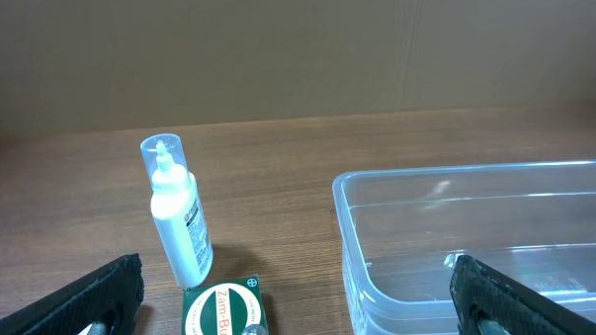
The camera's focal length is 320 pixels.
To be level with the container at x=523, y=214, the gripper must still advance 17.8 cm.
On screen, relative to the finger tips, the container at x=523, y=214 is higher.
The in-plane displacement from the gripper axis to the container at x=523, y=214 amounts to 21.3 cm right and 11.0 cm down.
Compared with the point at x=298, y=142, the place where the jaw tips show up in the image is lower.
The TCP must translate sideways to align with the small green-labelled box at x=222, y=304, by 5.9 cm left.
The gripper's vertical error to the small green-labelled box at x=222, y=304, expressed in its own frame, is 13.7 cm down.
